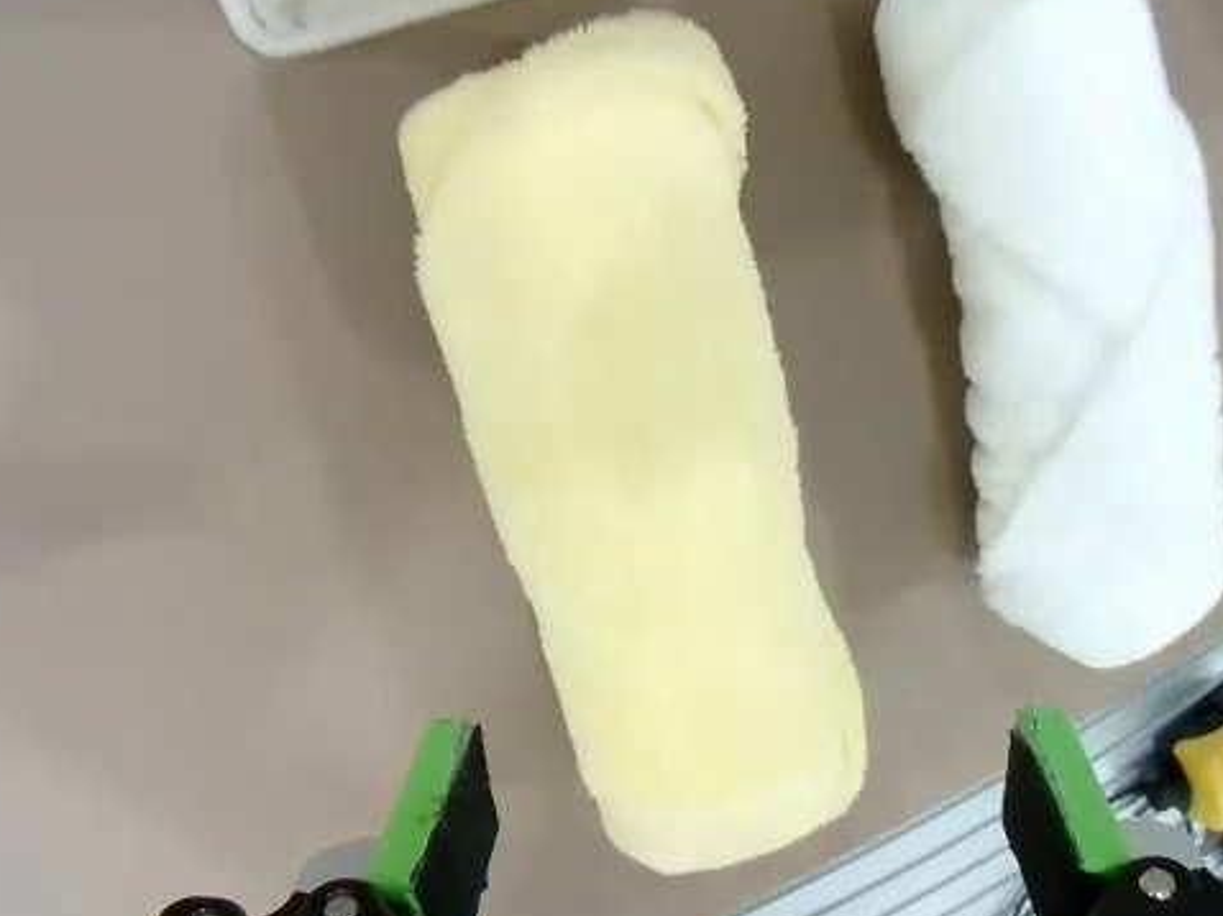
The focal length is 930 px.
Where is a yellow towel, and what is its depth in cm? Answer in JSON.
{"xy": [623, 410], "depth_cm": 19.5}
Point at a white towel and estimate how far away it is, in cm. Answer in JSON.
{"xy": [1070, 285], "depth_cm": 22.7}
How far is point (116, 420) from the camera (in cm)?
21.3
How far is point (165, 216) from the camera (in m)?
0.21
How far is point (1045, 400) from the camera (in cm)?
24.5
